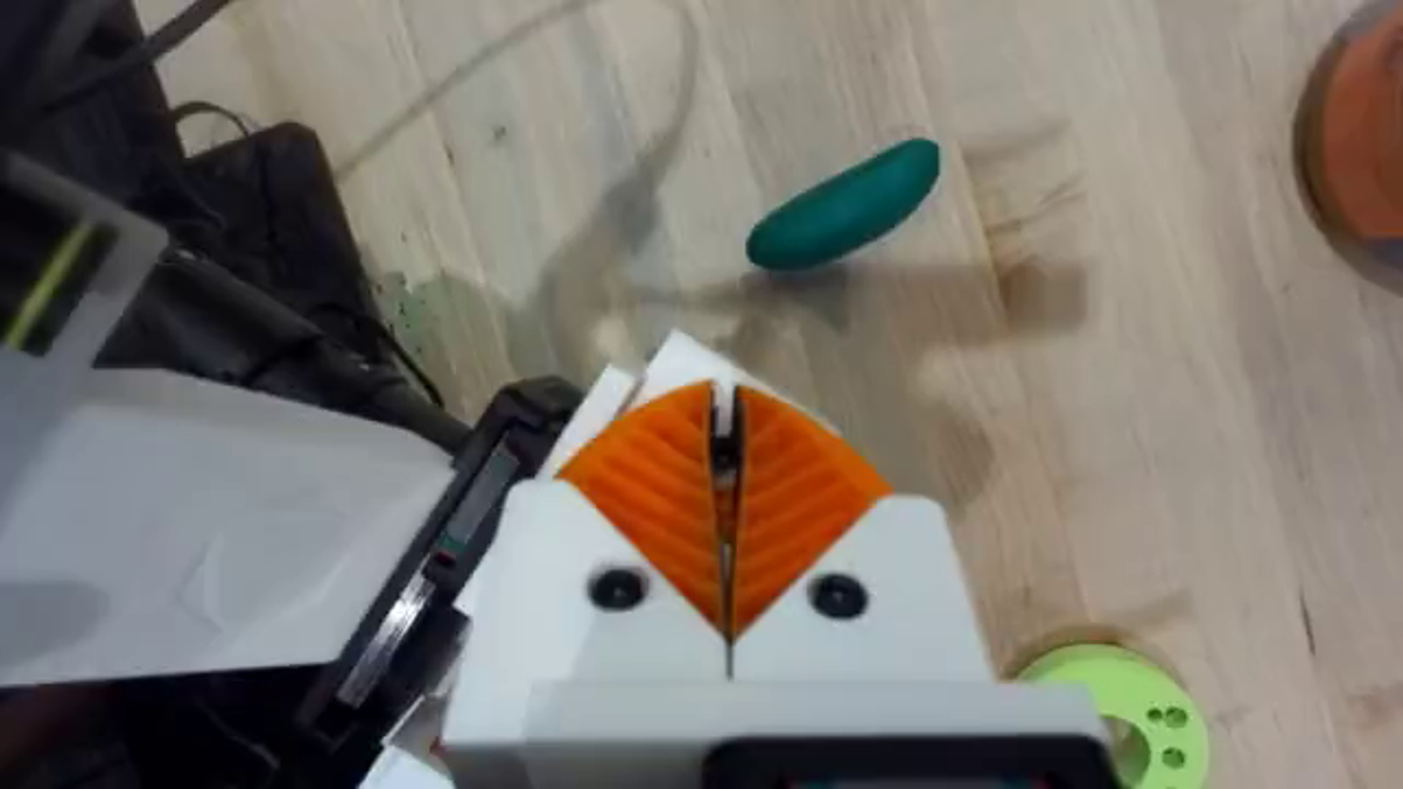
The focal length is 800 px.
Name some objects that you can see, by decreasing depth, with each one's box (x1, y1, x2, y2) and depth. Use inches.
1. lime green plastic ring: [1017, 644, 1210, 789], 13.9 in
2. green cucumber: [745, 138, 940, 272], 13.1 in

